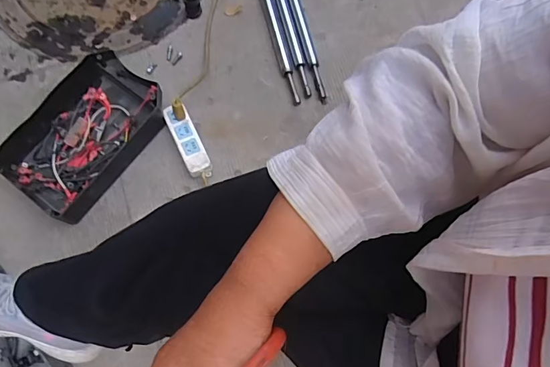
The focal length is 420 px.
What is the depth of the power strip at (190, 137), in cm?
95.1
